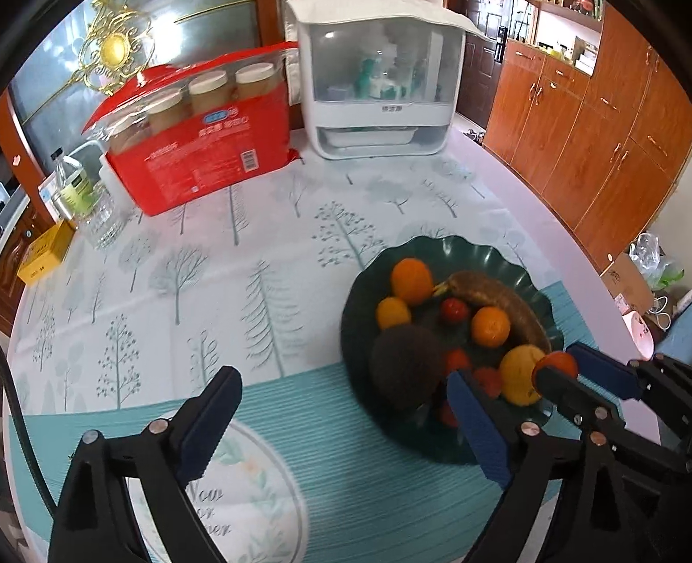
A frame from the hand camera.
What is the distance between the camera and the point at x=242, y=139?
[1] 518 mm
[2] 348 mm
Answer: 2
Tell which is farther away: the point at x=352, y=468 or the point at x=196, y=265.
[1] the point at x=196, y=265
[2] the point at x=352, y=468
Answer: 1
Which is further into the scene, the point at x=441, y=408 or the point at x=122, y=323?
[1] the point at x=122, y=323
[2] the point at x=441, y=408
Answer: 1
